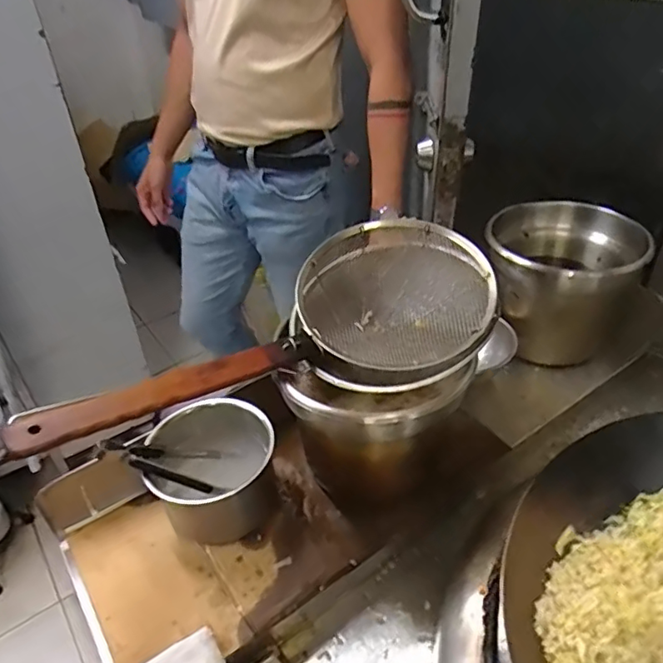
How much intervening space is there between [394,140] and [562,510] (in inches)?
27.17

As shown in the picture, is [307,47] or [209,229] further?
[209,229]

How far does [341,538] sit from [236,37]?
78.3 centimetres

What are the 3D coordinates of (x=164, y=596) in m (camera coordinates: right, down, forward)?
(-0.183, 0.290, 0.608)

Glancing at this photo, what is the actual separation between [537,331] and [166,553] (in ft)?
2.071

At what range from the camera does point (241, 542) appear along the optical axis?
658mm

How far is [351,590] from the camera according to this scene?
26.48 inches

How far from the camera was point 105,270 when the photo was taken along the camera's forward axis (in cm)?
128.9

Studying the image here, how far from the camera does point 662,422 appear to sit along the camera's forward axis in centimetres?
55.4

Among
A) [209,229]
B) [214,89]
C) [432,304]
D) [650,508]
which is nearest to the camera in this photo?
[650,508]

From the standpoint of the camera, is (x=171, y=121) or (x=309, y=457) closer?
(x=309, y=457)

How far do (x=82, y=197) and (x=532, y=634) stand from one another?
112.4 cm

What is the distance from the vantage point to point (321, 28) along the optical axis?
0.943 m

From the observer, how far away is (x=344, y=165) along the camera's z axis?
1132 mm

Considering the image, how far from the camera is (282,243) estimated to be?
114.0cm

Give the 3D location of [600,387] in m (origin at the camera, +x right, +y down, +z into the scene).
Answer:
(0.409, 0.086, 0.846)

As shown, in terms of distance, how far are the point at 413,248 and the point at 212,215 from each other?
0.572 meters

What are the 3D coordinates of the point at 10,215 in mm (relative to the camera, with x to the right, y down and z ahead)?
(-601, -218, 1041)

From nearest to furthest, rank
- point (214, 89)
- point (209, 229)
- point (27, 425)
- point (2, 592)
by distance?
point (27, 425), point (214, 89), point (209, 229), point (2, 592)

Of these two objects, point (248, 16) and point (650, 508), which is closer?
point (650, 508)

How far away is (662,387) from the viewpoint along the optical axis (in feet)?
2.722

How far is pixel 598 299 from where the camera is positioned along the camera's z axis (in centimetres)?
85.3

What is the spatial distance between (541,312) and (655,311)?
6.43 inches
